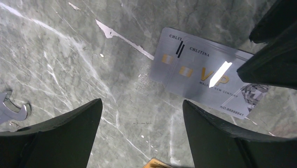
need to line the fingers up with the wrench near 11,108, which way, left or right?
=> Left
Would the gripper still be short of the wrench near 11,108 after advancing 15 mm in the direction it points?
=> Yes
